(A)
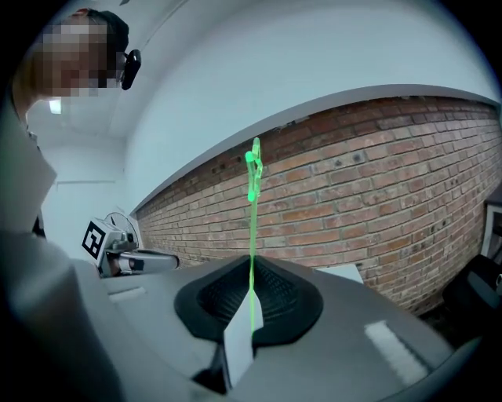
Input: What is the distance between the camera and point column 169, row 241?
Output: 107.3 cm
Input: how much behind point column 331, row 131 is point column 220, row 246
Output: 31.8 cm
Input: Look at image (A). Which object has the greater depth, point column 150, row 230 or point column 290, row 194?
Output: Point column 150, row 230
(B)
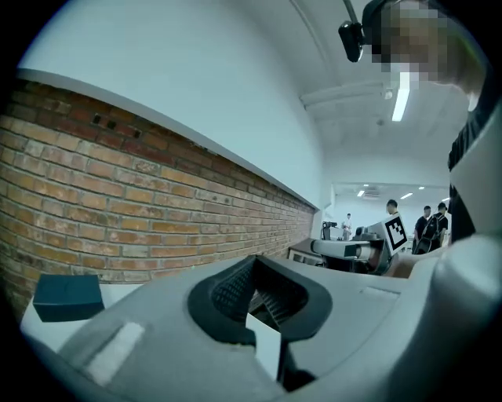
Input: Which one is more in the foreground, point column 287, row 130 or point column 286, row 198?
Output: Point column 287, row 130
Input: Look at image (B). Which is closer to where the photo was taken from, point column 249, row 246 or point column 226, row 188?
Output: Point column 226, row 188
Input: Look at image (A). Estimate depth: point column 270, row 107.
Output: 39.0 cm
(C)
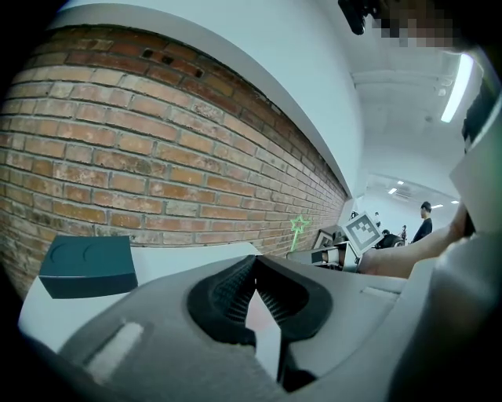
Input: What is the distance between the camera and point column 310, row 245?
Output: 138.4 cm
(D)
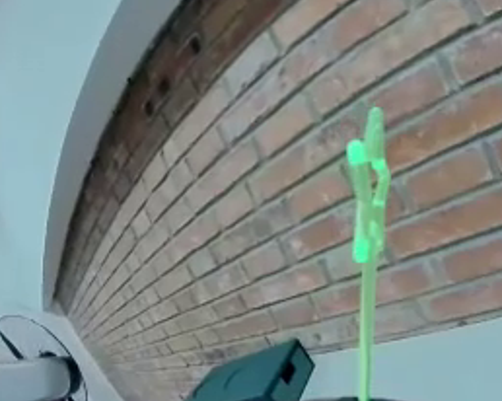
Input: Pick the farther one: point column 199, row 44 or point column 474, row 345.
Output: Point column 199, row 44
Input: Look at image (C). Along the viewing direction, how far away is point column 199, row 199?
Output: 41.2 cm
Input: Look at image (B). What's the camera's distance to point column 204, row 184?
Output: 59.7 cm
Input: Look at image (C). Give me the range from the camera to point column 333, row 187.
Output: 135.4 cm
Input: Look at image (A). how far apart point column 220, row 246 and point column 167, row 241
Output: 83.4 cm
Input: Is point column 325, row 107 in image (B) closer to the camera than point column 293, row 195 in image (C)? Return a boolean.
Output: False
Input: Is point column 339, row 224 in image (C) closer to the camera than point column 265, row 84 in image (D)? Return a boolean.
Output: False
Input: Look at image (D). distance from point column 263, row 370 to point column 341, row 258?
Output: 23.2 cm
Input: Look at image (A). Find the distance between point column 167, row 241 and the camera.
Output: 110.6 cm
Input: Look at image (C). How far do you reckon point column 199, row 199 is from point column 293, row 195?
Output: 60.7 cm
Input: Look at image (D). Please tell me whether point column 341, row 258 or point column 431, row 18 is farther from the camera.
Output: Point column 341, row 258
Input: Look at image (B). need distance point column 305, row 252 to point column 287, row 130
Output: 143.3 cm
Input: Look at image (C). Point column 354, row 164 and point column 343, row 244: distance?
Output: 197.4 cm
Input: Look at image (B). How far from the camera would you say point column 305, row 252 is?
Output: 138.3 cm
